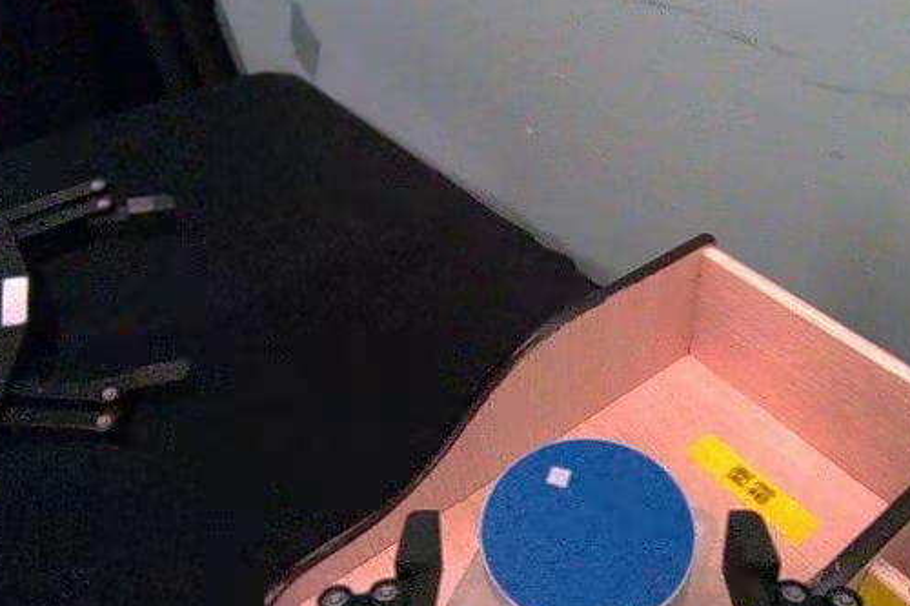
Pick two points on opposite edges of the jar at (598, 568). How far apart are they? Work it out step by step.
True span ≈ 5.0 cm
Edges: (477, 553), (692, 581)
Apparent span = √((692 − 477)² + (581 − 553)²) = 217 px
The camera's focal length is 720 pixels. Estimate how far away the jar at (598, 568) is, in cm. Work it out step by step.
Depth = focal length × true span / apparent span = 720 × 5.0 / 217 = 16.6 cm
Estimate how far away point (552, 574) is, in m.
0.16
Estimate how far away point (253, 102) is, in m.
0.68
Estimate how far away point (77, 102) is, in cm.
76.7
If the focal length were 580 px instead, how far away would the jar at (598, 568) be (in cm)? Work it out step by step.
Depth = focal length × true span / apparent span = 580 × 5.0 / 217 = 13.4 cm
